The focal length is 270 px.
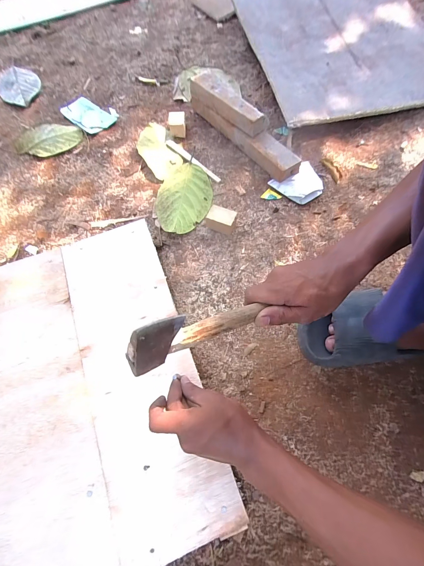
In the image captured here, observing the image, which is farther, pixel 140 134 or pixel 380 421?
pixel 140 134

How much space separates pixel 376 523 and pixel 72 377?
397 mm

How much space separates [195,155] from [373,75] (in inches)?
19.79

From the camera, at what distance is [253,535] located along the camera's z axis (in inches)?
14.82

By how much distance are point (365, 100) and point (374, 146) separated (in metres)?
0.123

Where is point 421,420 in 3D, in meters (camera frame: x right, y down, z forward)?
(0.320, 0.210, 0.414)

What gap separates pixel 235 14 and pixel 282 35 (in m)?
0.228

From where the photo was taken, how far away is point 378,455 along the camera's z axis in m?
0.401

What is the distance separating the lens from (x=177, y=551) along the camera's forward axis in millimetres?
324

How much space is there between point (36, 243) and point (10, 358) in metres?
0.264

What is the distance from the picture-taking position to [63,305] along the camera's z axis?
1.481 ft

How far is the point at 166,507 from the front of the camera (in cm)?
34.0

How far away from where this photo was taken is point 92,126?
2.310ft

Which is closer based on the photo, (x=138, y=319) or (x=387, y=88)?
(x=138, y=319)

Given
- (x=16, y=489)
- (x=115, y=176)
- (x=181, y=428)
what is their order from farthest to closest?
(x=115, y=176) > (x=16, y=489) > (x=181, y=428)

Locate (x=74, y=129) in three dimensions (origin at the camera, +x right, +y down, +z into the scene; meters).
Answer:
(-0.360, -0.401, 0.707)

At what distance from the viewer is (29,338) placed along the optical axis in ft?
1.416

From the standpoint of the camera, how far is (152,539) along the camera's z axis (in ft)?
1.078

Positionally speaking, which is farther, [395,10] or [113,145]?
[395,10]

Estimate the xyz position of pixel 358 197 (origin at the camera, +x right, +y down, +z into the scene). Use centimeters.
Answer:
(31.8, -18.5, 58.4)

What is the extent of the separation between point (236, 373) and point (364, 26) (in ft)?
3.294

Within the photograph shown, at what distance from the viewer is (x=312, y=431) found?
419 mm

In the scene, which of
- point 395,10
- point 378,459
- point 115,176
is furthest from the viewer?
point 395,10
